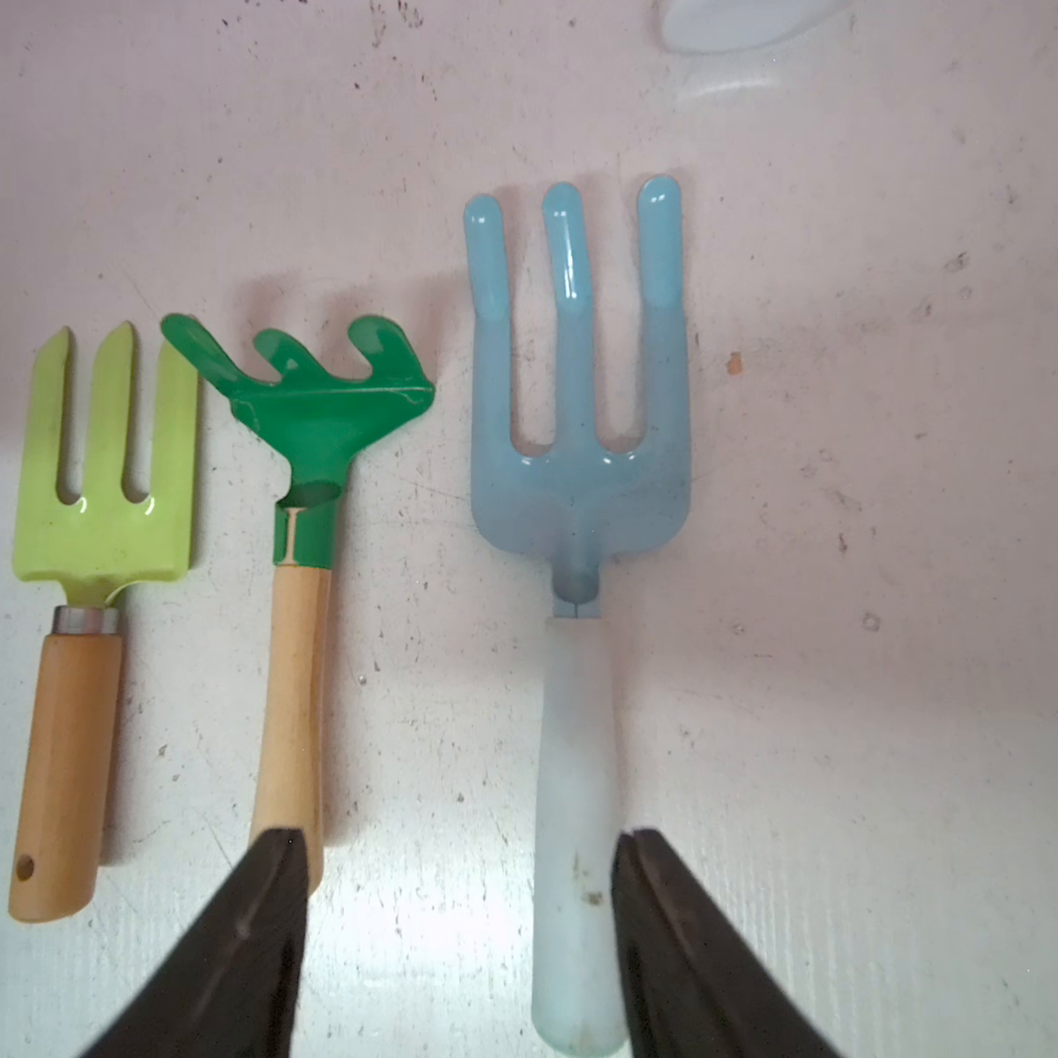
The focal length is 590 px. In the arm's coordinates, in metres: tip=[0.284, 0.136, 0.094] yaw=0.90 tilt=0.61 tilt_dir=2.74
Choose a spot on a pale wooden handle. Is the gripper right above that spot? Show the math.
Pale wooden handle: pixel (62, 809)
Spot straight below the gripper: (532, 746)
Error right in the picture: about -0.143 m
Error up in the picture: about -0.021 m
Picture right, in the arm's axes = (cos(yaw), sin(yaw)) = (cos(0.90), sin(0.90)) = (0.622, 0.783)
Picture up, in the arm's axes = (-sin(yaw), cos(yaw)) = (-0.783, 0.622)
Move = error right * picture right + error up * picture up = -0.143 * (0.622, 0.783) + (-0.021) * (-0.783, 0.622) = (-0.073, -0.125) m
Goal = tip + move = (0.284, 0.136) + (-0.073, -0.125) = (0.211, 0.011) m
Length of the move = sqrt((-0.073)^2 + (-0.125)^2) = 0.145 m
Lined up (within 0.02 m)? 0.145 >= 0.02, so no
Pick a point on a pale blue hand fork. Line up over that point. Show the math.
Pale blue hand fork: pixel (579, 504)
Spot straight below the gripper: (532, 746)
Error right in the picture: about 0.015 m
Error up in the picture: about 0.066 m
Picture right, in the arm's axes = (cos(yaw), sin(yaw)) = (cos(0.90), sin(0.90)) = (0.622, 0.783)
Picture up, in the arm's axes = (-sin(yaw), cos(yaw)) = (-0.783, 0.622)
Move = error right * picture right + error up * picture up = 0.015 * (0.622, 0.783) + 0.066 * (-0.783, 0.622) = (-0.042, 0.053) m
Goal = tip + move = (0.284, 0.136) + (-0.042, 0.053) = (0.242, 0.189) m
Length of the move = sqrt((-0.042)^2 + 0.053^2) = 0.068 m
Already lined up (within 0.02 m)? 0.068 >= 0.02, so no
